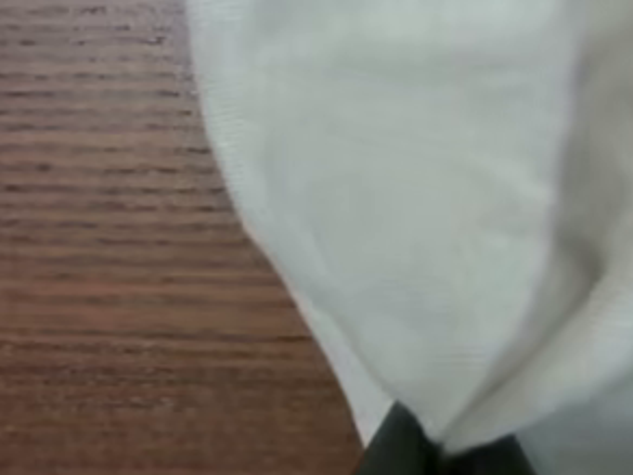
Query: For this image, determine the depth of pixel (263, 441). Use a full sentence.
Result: Pixel (263, 441) is at a depth of 12.2 centimeters.
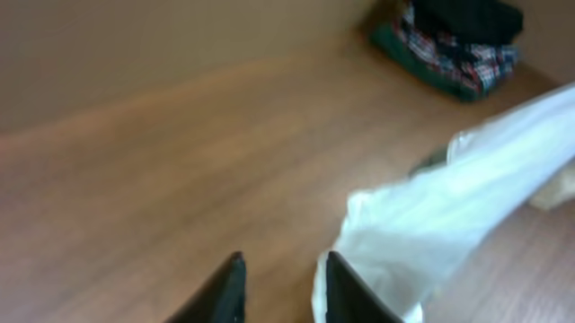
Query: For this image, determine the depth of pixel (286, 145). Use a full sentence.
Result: Pixel (286, 145) is at a depth of 43.8 centimeters.
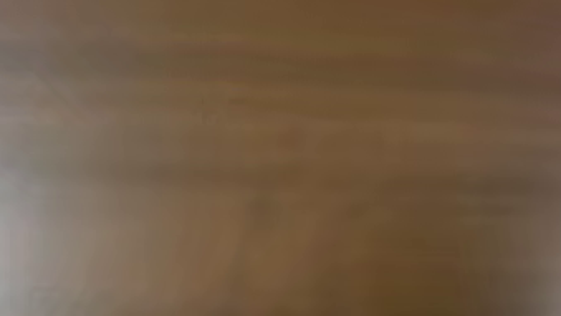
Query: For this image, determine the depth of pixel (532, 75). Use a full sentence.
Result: Pixel (532, 75) is at a depth of 23.5 centimeters.
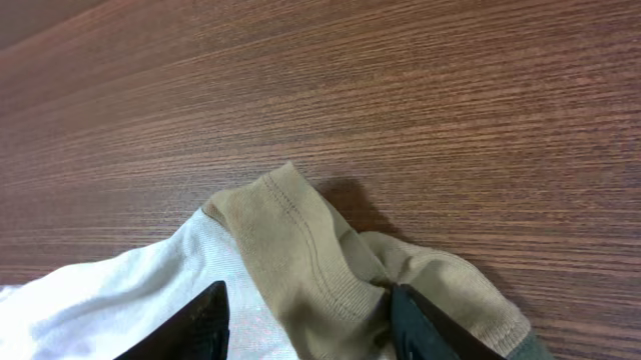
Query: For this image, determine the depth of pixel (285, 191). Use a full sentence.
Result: Pixel (285, 191) is at a depth of 11.5 centimeters.
